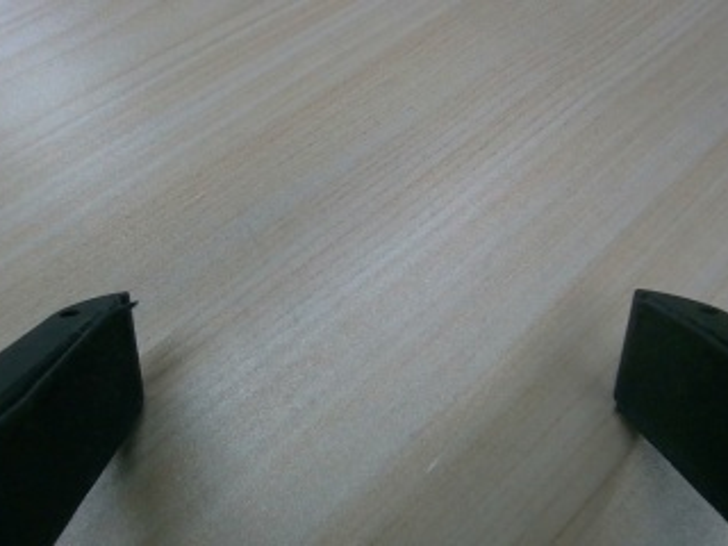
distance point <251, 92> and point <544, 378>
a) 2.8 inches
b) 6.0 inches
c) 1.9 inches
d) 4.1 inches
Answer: d)
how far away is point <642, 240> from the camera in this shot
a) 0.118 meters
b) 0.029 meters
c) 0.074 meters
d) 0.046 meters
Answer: a)
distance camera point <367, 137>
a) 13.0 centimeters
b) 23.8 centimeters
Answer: a)
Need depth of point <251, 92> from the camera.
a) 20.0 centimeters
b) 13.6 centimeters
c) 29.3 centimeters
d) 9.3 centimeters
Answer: b)
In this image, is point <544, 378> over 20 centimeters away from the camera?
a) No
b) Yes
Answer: a)
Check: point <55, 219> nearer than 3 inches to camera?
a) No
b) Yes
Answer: a)
